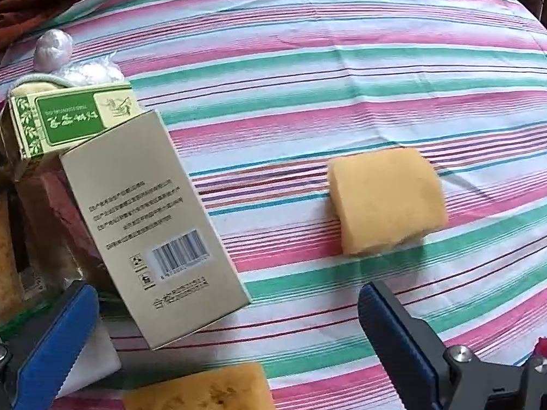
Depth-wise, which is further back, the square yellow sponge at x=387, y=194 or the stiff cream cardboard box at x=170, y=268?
square yellow sponge

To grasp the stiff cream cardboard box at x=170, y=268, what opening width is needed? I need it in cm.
4.9

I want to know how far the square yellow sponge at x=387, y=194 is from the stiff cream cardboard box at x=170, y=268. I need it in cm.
11.9

